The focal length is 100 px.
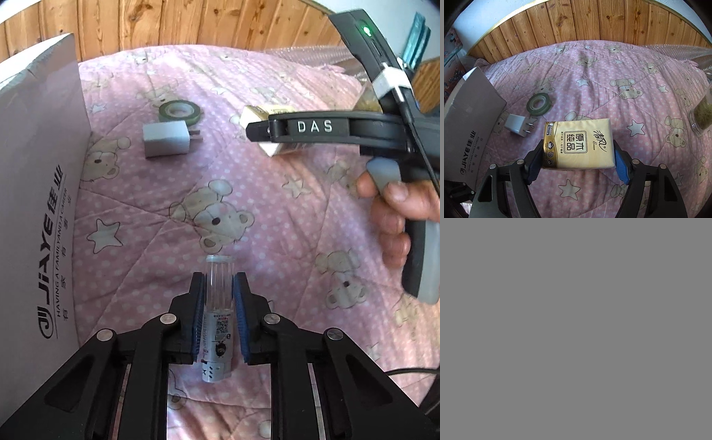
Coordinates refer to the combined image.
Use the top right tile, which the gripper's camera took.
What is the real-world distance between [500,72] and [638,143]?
1.713 ft

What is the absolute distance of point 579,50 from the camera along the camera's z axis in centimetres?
28.3

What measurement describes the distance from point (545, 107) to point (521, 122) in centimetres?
5.0

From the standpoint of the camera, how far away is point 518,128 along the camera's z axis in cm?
14.3

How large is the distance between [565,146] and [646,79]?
8.65 inches

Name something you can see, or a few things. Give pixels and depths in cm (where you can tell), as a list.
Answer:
- gold tissue pack (576, 134): 10.2 cm
- white cardboard box (469, 117)
- green tape roll (539, 104): 18.3 cm
- white plug charger (518, 126): 14.5 cm
- glass jar (702, 114)

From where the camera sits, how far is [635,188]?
0.148 feet

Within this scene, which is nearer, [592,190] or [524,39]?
[592,190]

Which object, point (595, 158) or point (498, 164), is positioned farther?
point (498, 164)

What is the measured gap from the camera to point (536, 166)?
0.080m

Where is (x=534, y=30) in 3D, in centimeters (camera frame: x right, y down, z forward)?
(-18.6, -35.3, 30.1)

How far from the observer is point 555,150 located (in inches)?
3.75

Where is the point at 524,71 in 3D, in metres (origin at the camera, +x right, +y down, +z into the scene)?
(-0.169, -0.133, 0.274)

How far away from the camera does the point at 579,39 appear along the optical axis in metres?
0.331

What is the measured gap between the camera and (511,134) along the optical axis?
16.0cm

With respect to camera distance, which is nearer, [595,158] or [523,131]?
[595,158]

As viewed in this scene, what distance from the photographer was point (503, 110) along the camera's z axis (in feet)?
0.646

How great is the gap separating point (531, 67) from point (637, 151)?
0.338 m
